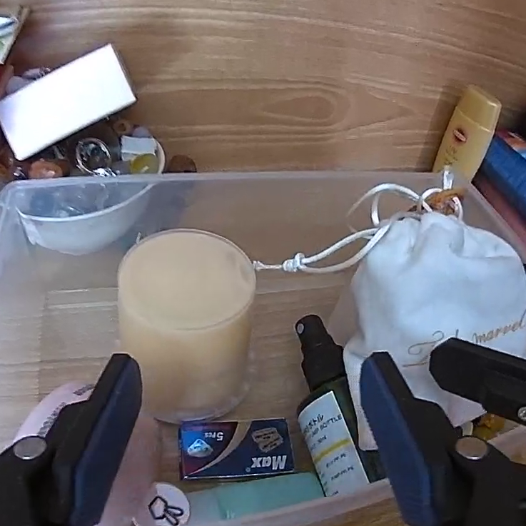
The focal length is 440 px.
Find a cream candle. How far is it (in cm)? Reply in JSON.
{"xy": [187, 286], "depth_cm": 16.2}
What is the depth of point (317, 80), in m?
0.31
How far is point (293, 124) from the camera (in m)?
0.33
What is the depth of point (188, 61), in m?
0.28
